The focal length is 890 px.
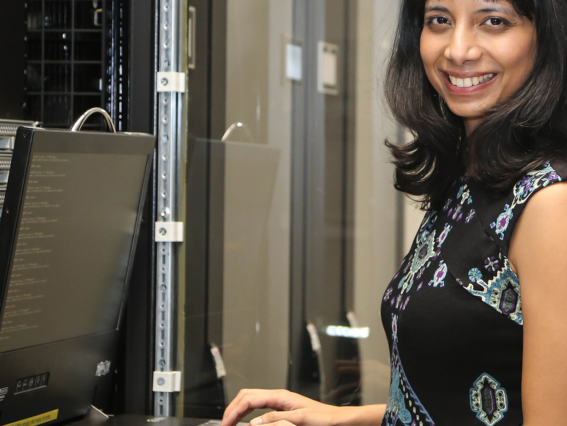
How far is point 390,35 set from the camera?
219cm

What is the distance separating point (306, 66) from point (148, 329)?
782mm

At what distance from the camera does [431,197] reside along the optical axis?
1476 mm

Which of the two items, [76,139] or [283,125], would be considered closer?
[76,139]

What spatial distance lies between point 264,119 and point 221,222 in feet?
0.93

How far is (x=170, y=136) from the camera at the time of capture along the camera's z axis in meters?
2.06

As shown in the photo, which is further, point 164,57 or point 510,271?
point 164,57

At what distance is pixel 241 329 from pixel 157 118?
1.87ft

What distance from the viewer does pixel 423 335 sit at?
1249 millimetres

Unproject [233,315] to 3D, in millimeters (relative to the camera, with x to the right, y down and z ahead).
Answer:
(-124, 255, 2207)

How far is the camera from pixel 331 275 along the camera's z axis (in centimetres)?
230

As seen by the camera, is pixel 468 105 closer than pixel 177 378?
Yes

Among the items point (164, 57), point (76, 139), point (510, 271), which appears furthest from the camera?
point (164, 57)

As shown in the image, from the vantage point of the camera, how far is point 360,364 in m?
2.25

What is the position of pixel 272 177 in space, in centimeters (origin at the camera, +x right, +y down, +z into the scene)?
(-3, -9, 224)

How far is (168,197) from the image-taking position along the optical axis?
206 cm

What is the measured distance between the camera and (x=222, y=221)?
217 cm

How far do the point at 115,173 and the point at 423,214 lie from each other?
31.4 inches

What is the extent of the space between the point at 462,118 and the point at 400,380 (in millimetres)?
446

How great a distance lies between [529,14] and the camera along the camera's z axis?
126cm

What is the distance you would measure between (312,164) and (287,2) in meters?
0.42

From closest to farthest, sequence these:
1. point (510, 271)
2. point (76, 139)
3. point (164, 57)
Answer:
point (510, 271) → point (76, 139) → point (164, 57)

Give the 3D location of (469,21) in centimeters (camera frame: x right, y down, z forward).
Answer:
(27, -28, 130)
